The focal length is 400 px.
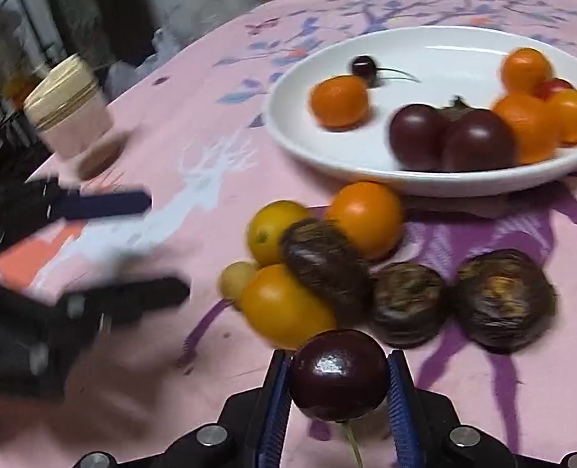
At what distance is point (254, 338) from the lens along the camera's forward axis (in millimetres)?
184

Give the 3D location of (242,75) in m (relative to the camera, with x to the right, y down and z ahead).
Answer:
(-0.059, -0.193, 0.453)

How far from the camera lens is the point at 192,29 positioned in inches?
47.29

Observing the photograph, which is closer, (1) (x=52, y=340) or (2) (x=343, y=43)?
(1) (x=52, y=340)

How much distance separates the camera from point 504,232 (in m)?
0.178

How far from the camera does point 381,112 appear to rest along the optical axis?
0.935ft

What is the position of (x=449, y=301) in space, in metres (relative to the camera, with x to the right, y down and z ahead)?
(0.066, 0.027, 0.152)

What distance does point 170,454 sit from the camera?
0.233 ft

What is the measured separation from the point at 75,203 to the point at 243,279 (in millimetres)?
109

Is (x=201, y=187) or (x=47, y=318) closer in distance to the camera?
(x=47, y=318)

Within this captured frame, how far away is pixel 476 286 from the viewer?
14.2 cm

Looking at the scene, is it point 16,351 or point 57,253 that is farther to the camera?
point 57,253

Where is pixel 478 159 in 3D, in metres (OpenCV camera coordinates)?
(0.090, -0.037, 0.172)

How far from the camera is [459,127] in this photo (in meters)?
0.177

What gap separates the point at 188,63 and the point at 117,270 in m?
0.420

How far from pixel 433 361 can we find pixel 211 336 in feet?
0.356

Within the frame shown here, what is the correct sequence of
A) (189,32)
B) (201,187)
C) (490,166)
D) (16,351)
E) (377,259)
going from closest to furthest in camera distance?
(16,351) → (490,166) → (377,259) → (201,187) → (189,32)

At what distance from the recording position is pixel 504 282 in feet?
0.444

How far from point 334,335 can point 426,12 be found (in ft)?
1.649

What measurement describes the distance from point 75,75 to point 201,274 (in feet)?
0.902

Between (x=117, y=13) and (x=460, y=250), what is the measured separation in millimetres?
1723

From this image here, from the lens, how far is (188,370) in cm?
18.1

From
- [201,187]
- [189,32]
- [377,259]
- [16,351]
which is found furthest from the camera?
[189,32]
